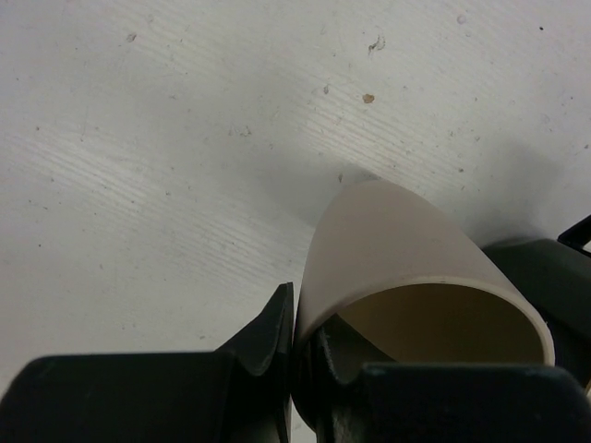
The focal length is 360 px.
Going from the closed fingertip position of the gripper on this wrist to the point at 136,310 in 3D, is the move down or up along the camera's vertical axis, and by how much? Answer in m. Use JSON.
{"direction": "down", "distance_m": 0.036}

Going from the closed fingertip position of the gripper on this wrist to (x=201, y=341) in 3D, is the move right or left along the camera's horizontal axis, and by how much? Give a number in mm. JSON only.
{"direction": "left", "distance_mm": 20}

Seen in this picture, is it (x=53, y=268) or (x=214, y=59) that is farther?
(x=53, y=268)

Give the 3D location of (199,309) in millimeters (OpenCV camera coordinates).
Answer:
(-67, 54, 236)

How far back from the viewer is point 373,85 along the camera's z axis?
0.650 feet

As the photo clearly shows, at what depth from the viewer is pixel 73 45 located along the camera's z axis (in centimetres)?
18.1

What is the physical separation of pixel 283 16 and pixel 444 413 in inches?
7.81

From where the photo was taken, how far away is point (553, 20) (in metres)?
0.19

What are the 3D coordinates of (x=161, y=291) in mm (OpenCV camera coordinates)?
(-90, 41, 230)

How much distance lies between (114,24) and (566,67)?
245mm

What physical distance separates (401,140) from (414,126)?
0.034ft

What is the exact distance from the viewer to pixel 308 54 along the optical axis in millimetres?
191

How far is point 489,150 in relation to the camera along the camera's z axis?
215mm

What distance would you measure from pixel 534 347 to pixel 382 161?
18.8 centimetres

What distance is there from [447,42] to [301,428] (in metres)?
0.28

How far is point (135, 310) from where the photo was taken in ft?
0.76

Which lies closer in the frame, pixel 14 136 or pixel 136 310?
pixel 14 136

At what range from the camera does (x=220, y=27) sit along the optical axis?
0.18 m

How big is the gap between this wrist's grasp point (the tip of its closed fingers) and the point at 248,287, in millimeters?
92

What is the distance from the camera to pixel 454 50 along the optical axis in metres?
0.20

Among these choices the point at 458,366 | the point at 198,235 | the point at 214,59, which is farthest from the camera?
the point at 198,235

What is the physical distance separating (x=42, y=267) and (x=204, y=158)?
12.2 cm

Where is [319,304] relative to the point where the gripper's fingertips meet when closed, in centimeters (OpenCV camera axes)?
(0.6, 0.4, -4.8)

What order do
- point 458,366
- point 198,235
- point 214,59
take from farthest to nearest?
point 198,235 > point 214,59 > point 458,366

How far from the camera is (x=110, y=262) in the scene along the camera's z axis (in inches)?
8.70

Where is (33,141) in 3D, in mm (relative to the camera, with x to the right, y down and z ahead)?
(-146, -47, 195)
